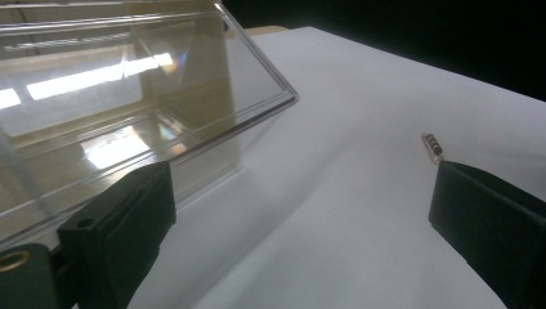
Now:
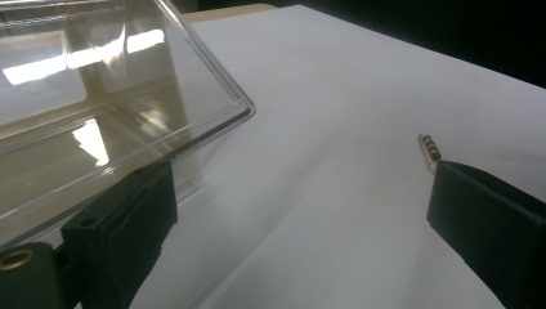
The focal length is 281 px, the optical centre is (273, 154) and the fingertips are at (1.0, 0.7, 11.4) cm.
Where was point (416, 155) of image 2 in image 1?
[420, 149]
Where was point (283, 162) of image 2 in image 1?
[309, 153]
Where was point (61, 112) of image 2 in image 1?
[114, 110]
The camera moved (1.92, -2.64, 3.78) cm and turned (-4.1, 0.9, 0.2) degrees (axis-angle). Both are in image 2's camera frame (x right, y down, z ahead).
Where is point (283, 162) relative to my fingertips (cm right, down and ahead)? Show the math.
In image 1: (309, 153)
Lens distortion: small
With the camera's turn undone = (309, 153) rotated by (4.1, -0.9, -0.2) degrees = (305, 133)
Parallax in y = 133 - 162 = -29 px
Pixels from centre = 133 - 154 = -21 px
Depth = (focal length * move down - pixels from centre * move ahead) / parallax = (281 * (-2.64) - (-21) * 3.78) / (-29) = (-741.84 - (-79.38)) / (-29) = -662.46 / (-29) = 22.8 cm
Right of the camera = (x - centre x) * depth / focal length = (283 - 273) * 22.8 / 281 = 0.8 cm
Down from the camera = (y - centre y) * depth / focal length = (162 - 154) * 22.8 / 281 = 0.6 cm
From the fingertips = (right, down, depth) - fingertips = (0.8, 0.6, 22.8) - (1.0, 0.7, 11.4) = (-0.2, -0.1, 11.4) cm
Between the fingers? no
